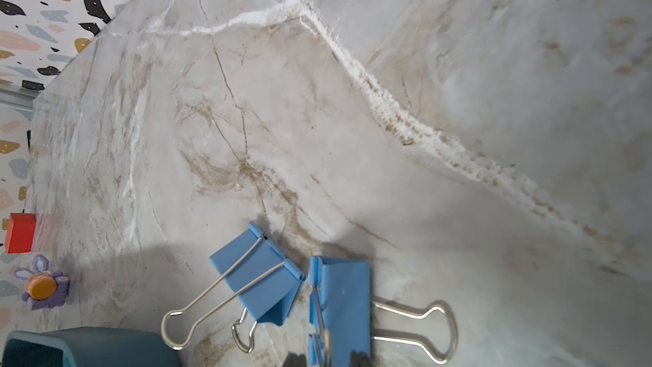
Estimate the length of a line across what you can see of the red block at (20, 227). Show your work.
Real span ≈ 6.4 cm
Endpoints: (17, 253), (23, 213)
Span in the image = sqrt((23 - 17)^2 + (253 - 213)^2) = 40 px
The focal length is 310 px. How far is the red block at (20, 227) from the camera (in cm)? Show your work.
Depth = focal length * real span / span in the image = 310 * 6.4 / 40 = 49.6 cm
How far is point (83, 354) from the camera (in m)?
0.19
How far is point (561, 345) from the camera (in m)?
0.10
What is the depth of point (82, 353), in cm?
18.8
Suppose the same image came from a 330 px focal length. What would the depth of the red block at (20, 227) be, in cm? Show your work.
Depth = focal length * real span / span in the image = 330 * 6.4 / 40 = 52.8 cm
